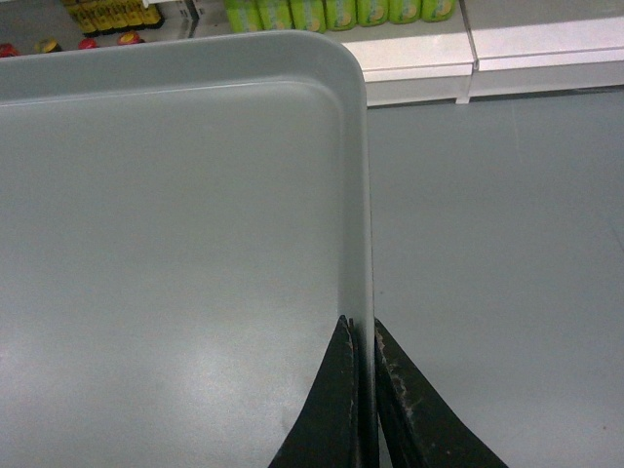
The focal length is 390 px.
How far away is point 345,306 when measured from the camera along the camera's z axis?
10.2cm

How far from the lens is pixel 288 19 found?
1.20 m

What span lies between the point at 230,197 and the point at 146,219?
0.093ft

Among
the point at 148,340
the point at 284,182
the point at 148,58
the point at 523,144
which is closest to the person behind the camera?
the point at 148,340

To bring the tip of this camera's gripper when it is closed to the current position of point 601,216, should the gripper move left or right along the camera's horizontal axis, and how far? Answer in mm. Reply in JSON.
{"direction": "right", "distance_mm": 691}

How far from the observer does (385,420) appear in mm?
76

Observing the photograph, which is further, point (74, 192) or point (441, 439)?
point (74, 192)

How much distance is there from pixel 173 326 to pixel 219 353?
0.02 meters

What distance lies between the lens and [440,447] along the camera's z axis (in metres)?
0.06

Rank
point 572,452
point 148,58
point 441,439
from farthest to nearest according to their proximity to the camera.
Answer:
point 572,452
point 148,58
point 441,439

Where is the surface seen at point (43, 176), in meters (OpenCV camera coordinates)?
(-0.103, -0.024, 0.144)

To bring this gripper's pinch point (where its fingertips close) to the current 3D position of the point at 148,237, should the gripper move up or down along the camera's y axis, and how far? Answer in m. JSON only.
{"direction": "up", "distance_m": 0.024}

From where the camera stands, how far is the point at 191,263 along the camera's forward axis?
12.0 cm

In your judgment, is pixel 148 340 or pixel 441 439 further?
pixel 148 340

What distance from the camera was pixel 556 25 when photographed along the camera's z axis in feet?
3.68

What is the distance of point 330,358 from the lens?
80mm

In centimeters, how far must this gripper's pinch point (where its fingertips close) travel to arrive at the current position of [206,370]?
4.1

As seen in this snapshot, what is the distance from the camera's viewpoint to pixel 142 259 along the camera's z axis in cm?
12.0

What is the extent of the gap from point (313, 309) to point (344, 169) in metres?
0.05

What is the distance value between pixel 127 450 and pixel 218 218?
6.8cm

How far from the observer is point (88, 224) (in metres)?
0.13

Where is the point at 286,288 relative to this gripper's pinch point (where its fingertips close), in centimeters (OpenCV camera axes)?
(-1.9, -0.9, 1.2)

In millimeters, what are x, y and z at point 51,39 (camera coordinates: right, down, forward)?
(-837, -630, 1209)

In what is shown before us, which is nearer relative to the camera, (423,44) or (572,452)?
(572,452)

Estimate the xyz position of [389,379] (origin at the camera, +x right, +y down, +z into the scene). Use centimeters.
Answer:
(1.3, 2.7, 7.5)

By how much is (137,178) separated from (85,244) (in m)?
0.03

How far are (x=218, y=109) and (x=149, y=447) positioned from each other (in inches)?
4.57
